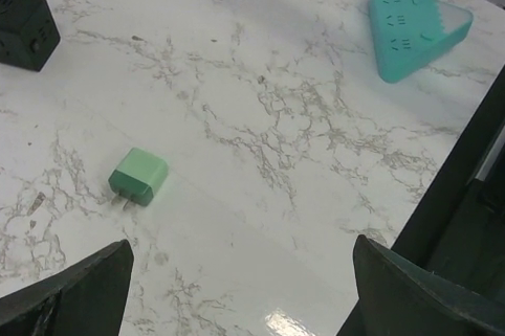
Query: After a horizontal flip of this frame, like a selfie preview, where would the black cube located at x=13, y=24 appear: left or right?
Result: Right
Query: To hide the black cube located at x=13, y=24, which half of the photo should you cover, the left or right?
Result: Left
